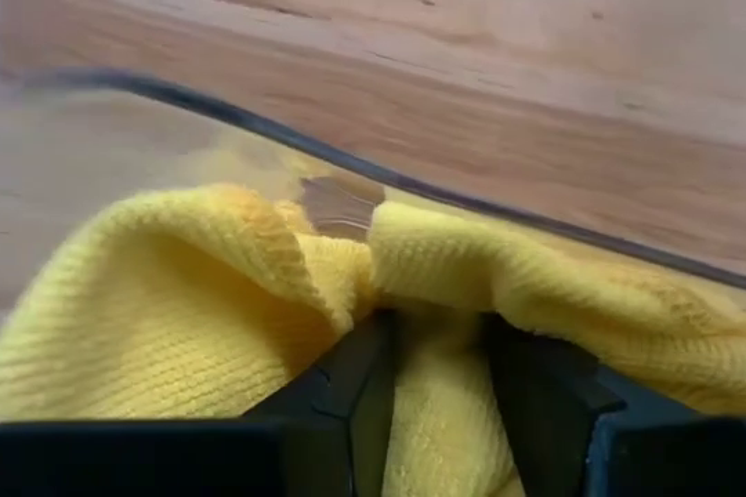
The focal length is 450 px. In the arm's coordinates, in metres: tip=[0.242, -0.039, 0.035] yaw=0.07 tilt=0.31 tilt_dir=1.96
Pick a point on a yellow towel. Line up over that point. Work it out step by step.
Yellow towel: at (431, 298)
Spot straight below the gripper: (448, 318)
Gap right in the image ≈ -0.005 m
Gap up in the image ≈ 0.006 m
Image right, in the arm's axes = (cos(yaw), sin(yaw)) = (cos(0.07), sin(0.07)) = (0.998, 0.070)
Image up, in the arm's axes = (-sin(yaw), cos(yaw)) = (-0.070, 0.998)
Move = gap right × image right + gap up × image up = -0.005 × (0.998, 0.070) + 0.006 × (-0.070, 0.998) = (-0.005, 0.006) m
New position = tip + move = (0.242, -0.039) + (-0.005, 0.006) = (0.237, -0.033) m
Length of the move = √((-0.005)² + 0.006²) = 0.008 m
Lined up before moving (within 0.02 m)? 0.008 < 0.02, so yes
